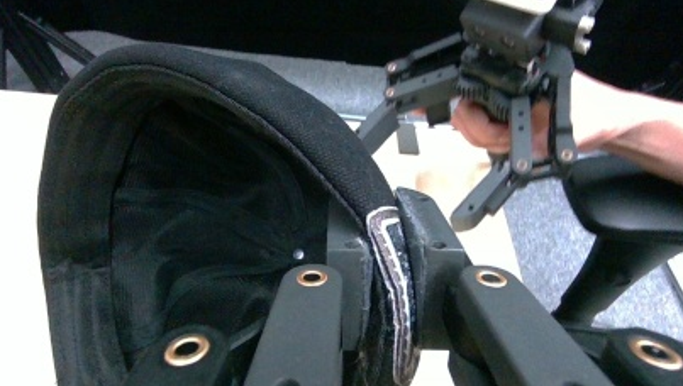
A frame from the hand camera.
Find the distance between the cap at <199, 178> and the camera. Round it.
The camera is 17 centimeters from the cap at <199, 178>.

Tell me the distance from the viewpoint to pixel <73, 346>. Round it.
Around 16 centimeters.

What's the depth of pixel <177, 139> in this frame? Round it.
Maybe 17 centimeters.

which is deeper pixel <316, 312> or pixel <390, 43>
Probably pixel <390, 43>.

Say how much deeper pixel <349, 12> sits than pixel <175, 141>. Round it.
Depth difference is 116 centimeters.

